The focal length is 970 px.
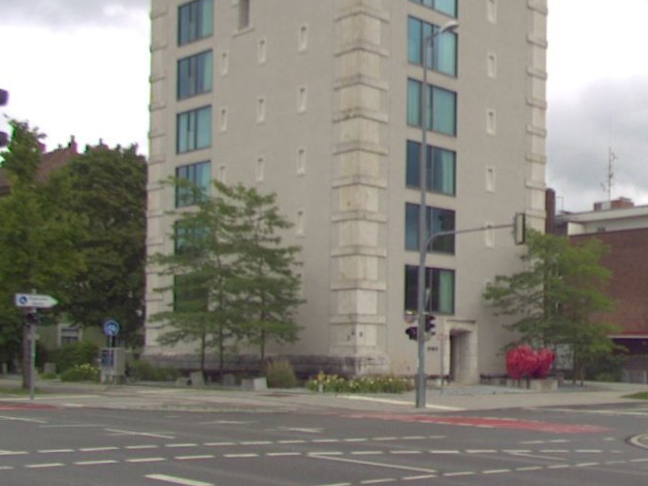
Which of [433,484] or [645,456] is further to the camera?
[645,456]

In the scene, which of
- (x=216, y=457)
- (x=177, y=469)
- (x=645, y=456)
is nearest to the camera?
(x=177, y=469)

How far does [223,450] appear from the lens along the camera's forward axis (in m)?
18.2

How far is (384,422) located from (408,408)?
5773 mm

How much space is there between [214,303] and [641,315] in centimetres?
2955

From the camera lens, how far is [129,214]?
208ft

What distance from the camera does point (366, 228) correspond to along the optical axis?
43.0 metres

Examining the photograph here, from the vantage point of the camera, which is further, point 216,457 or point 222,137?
point 222,137

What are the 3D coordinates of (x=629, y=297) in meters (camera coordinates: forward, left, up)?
(61.33, -19.92, -3.37)

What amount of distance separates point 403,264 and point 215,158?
1274 cm

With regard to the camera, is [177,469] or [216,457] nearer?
[177,469]

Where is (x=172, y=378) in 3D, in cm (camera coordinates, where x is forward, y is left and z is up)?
(4897, 718, -648)

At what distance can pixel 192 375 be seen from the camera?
51.7m

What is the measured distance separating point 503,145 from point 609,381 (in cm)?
1647

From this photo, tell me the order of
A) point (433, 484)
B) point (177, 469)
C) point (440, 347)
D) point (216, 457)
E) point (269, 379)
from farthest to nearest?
1. point (269, 379)
2. point (440, 347)
3. point (216, 457)
4. point (177, 469)
5. point (433, 484)

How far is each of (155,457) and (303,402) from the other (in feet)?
70.6

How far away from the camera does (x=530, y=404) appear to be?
40.5 m

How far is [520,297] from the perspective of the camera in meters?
45.4

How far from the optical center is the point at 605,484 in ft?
40.6

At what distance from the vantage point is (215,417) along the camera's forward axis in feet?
101

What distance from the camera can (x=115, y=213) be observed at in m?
62.3

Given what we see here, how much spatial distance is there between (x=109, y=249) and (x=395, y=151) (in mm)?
23618

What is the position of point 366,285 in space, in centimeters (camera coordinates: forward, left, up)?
(4278, -187, -180)
